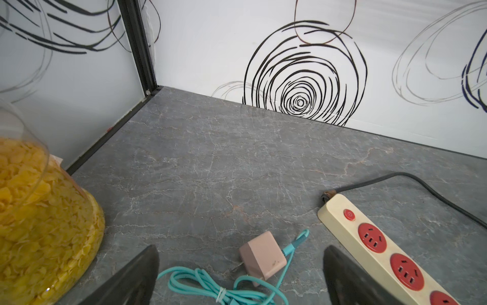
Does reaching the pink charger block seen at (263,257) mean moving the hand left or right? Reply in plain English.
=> With respect to the fingers, the pink charger block seen at (263,257) is located on the right.
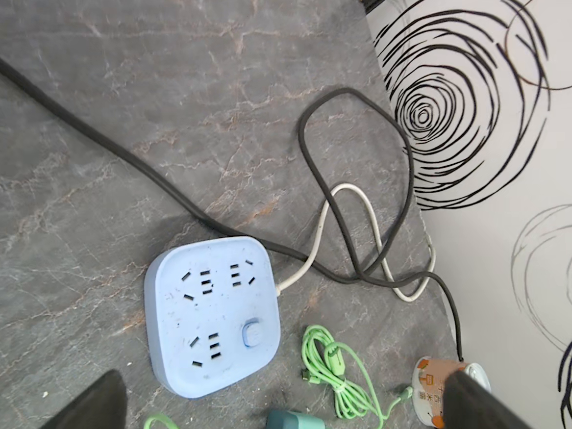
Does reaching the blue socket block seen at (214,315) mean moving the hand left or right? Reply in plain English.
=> With respect to the fingers, the blue socket block seen at (214,315) is located on the left.
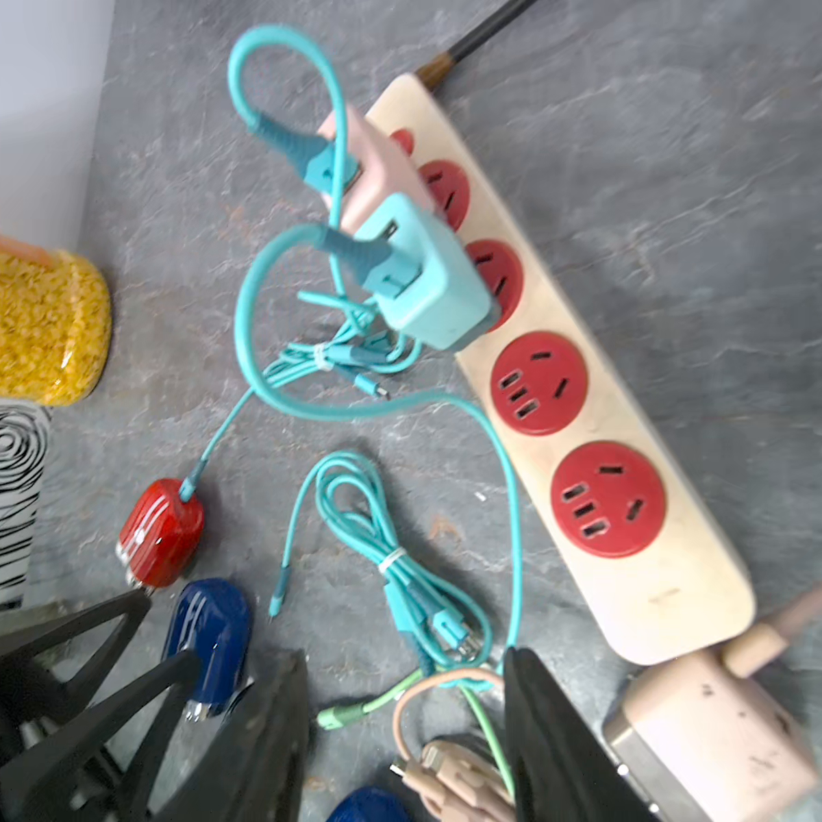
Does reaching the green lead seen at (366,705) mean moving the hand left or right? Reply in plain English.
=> With respect to the fingers, the green lead seen at (366,705) is located on the left.
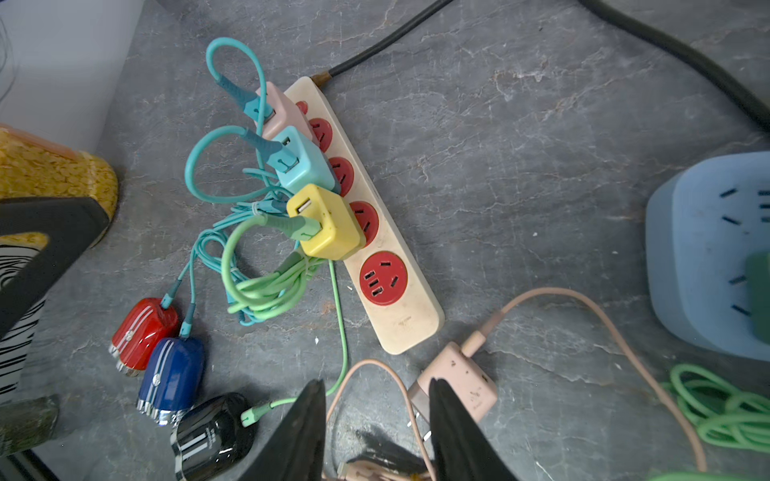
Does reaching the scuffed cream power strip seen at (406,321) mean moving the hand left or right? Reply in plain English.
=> With respect to the fingers, the scuffed cream power strip seen at (406,321) is located on the right.
